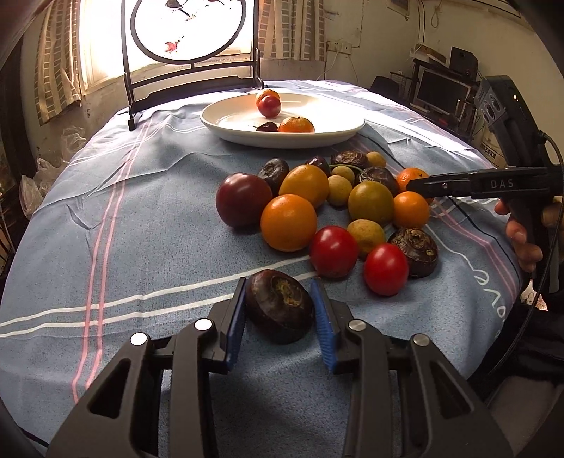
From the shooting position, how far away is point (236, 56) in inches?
36.05

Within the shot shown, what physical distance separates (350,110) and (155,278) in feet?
1.244

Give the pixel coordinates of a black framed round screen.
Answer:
(190, 42)

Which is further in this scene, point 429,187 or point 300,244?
point 429,187

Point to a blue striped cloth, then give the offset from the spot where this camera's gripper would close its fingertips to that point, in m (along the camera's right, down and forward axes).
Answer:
(141,211), offset (-0.132, -0.053, 0.047)

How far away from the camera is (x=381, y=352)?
6.0 cm

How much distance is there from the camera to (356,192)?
15.8 cm

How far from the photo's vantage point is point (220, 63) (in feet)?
1.395

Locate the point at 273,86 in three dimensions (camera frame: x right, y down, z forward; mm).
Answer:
(-22, -486, 610)

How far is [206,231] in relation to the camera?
0.532ft

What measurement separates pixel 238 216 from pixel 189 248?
1.78 inches

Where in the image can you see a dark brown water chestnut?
(280, 310)

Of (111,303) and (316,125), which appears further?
(316,125)

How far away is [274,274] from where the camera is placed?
10.9cm

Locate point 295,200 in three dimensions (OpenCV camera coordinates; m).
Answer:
(0.010, -0.019, 0.136)

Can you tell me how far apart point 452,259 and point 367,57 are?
66.18 inches

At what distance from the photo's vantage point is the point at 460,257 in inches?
5.16

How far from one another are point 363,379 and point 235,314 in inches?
2.23

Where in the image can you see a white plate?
(335,129)

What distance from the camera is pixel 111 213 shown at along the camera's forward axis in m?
0.175
